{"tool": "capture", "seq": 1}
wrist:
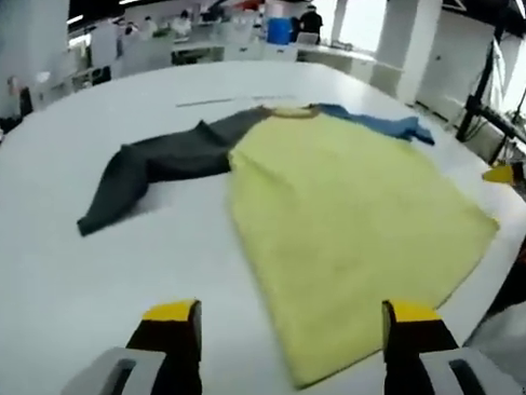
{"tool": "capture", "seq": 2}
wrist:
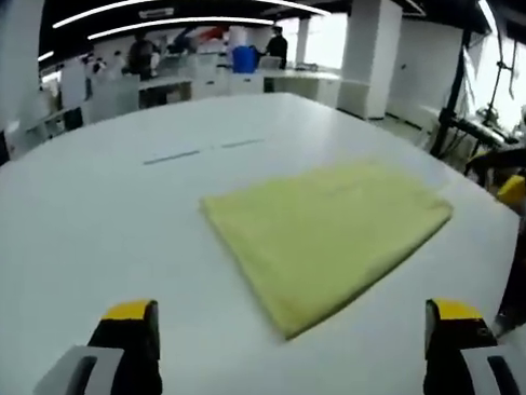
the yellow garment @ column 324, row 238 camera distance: 27.0 cm
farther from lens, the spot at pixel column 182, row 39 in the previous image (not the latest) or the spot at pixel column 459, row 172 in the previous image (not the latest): the spot at pixel column 182, row 39 in the previous image (not the latest)
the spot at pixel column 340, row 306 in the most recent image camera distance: 19.4 cm
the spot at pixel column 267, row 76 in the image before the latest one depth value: 67.9 cm
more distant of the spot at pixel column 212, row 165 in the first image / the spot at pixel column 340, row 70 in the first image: the spot at pixel column 340, row 70 in the first image
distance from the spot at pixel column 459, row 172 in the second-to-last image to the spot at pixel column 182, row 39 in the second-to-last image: 435.1 cm
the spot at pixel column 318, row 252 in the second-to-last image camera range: 19.3 cm
